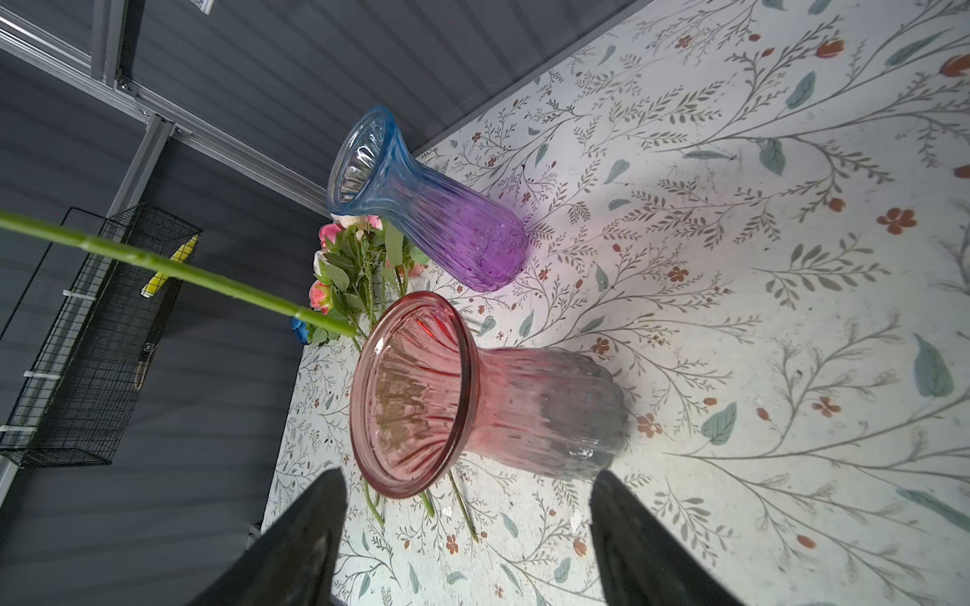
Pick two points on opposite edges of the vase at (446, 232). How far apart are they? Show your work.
Real span ≈ 22.7 cm
Edge pixels: (342, 146), (508, 283)
Span in pixels = √((508 - 342)² + (283 - 146)²) = 215 px
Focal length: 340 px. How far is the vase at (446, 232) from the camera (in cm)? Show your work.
Distance from the camera = focal length × real span / span in pixels = 340 × 22.7 / 215 = 35.9 cm
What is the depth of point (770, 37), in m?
0.309
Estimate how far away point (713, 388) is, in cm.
26.4
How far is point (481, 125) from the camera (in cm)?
57.3
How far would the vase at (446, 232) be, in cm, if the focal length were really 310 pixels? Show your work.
Distance from the camera = focal length × real span / span in pixels = 310 × 22.7 / 215 = 32.7 cm
